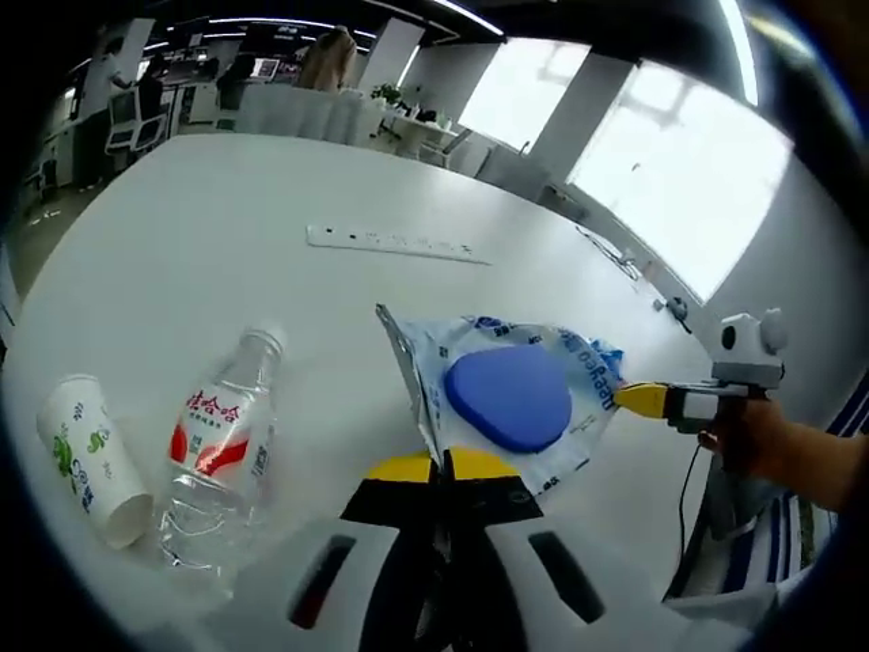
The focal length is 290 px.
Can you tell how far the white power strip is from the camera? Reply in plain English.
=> The white power strip has a depth from the camera of 12.9 inches.
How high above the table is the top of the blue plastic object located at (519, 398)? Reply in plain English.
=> Measured up from the table, the highest point of the blue plastic object located at (519, 398) is at 3.4 inches.
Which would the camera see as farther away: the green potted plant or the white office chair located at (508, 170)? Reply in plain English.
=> Comparing the white office chair located at (508, 170) and the green potted plant, the more distant object is the green potted plant.
